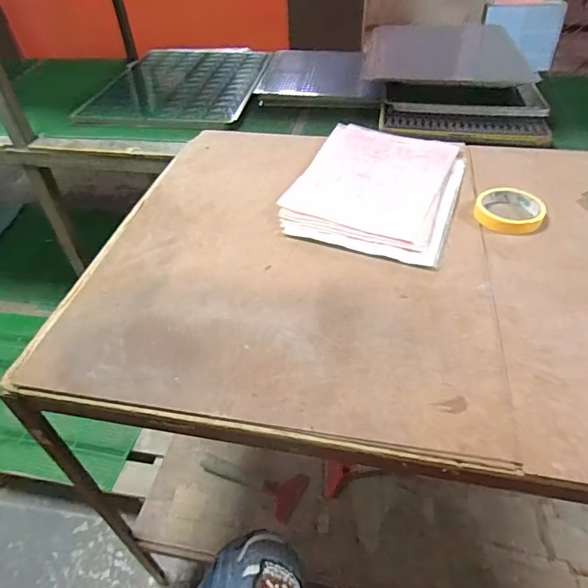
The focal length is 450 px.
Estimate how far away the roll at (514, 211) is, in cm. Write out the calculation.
Edges: (474, 203), (546, 217)
Actual size ≈ 10.7 cm
Size in pixels = √((546 − 474)² + (217 − 203)²) = 73 px
Depth = focal length × actual size ÷ size in pixels = 450 × 10.7 ÷ 73 = 66.0 cm
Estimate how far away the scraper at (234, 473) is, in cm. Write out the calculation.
Edges: (206, 453), (297, 507)
Actual size ≈ 21.4 cm
Size in pixels = √((297 − 206)² + (507 − 453)²) = 106 px
Depth = focal length × actual size ÷ size in pixels = 450 × 21.4 ÷ 106 = 90.8 cm
